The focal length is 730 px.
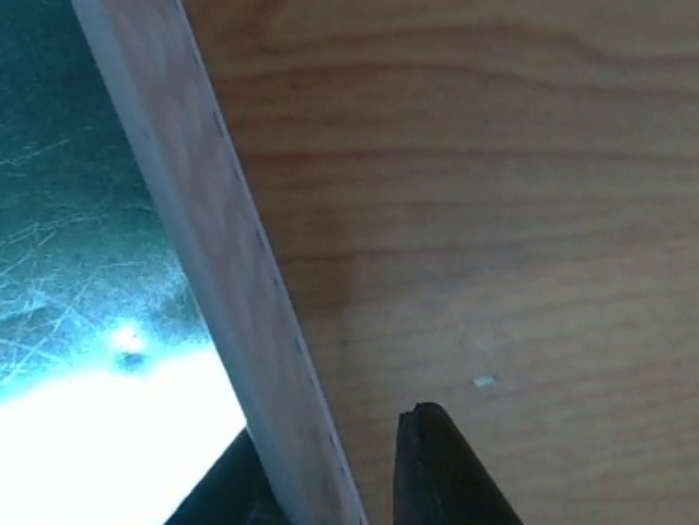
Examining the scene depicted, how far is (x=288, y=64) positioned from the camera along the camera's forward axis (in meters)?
0.10

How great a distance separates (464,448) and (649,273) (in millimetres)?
58

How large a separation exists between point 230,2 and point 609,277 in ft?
0.24

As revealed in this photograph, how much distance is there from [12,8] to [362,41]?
49 millimetres

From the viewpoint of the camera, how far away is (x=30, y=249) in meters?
0.11

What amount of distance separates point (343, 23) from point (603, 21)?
0.128 ft

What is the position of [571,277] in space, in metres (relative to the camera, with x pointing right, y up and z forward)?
(0.037, -0.002, 0.120)

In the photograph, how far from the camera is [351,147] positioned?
10.8 centimetres

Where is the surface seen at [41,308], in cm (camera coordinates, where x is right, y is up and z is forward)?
(-4.8, -0.7, 11.3)

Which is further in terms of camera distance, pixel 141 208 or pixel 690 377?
pixel 690 377

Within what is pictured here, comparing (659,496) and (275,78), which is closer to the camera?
(275,78)

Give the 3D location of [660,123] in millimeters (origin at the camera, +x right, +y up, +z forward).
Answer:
(49, 22, 112)

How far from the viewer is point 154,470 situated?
0.406ft

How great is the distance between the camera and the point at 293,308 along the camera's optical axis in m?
0.12

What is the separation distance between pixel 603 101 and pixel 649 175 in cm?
1.5

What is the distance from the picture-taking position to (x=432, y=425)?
0.281 feet

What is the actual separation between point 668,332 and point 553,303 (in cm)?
2.2

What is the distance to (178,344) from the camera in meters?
0.12

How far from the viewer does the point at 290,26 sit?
10.1 centimetres

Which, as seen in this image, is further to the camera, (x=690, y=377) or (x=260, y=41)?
(x=690, y=377)

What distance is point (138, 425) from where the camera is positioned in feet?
0.40
